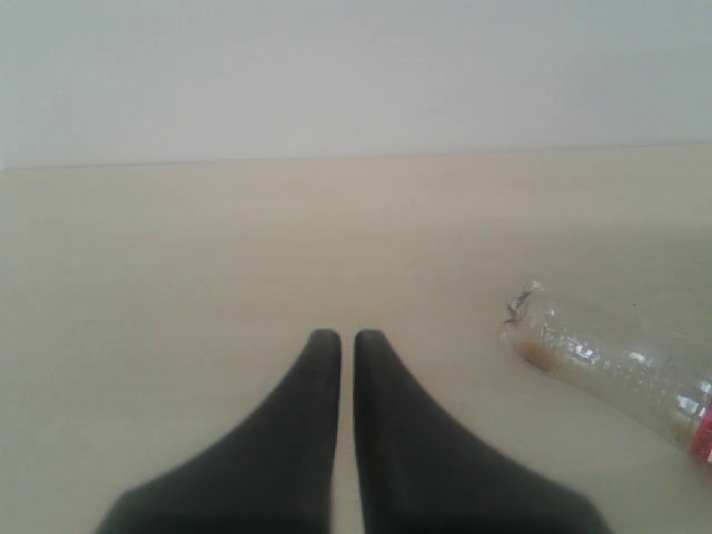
camera to pixel x=96, y=280 distance pls
479 mm
camera to pixel x=71, y=363 distance pls
395 mm
How far into the scene is pixel x=396, y=310, counting from the camera?
428 mm
For this image, determine the depth of pixel x=344, y=318.
423 mm
distance from camera to pixel x=656, y=273?
453 mm
What is the distance between the camera and pixel x=225, y=367?
385 mm
Distance of pixel x=61, y=68 from the lens?
604 mm
